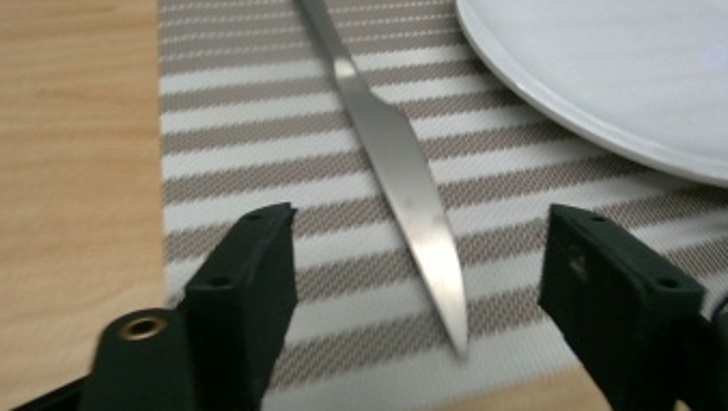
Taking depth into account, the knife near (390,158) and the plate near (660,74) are 138 millimeters apart.
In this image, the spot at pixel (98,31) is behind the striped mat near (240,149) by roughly 38 millimeters.
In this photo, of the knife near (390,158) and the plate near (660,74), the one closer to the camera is the knife.
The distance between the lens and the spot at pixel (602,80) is 203 millimeters.
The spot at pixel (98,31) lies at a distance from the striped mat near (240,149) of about 99 millimeters.
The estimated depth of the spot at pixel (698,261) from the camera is 154 millimeters.
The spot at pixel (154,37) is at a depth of 208 millimeters.
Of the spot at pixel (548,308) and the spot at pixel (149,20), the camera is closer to the spot at pixel (548,308).
